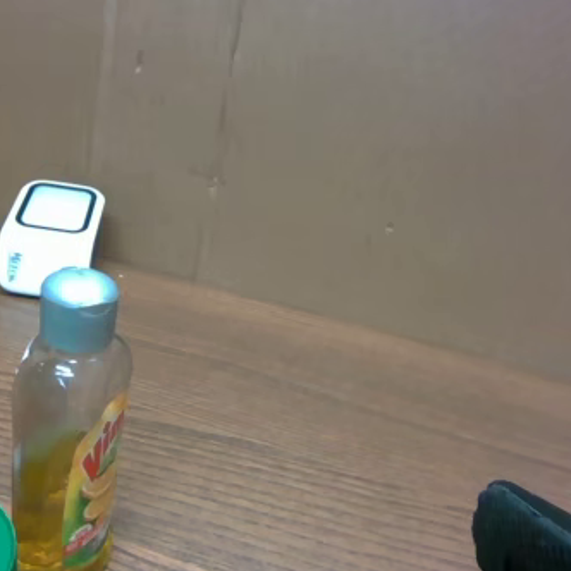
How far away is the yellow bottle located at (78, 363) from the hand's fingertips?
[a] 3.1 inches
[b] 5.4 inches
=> [b] 5.4 inches
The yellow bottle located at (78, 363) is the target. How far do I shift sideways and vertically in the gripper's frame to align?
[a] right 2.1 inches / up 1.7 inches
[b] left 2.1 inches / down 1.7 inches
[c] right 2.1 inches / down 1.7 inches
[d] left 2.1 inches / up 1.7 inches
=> [b] left 2.1 inches / down 1.7 inches
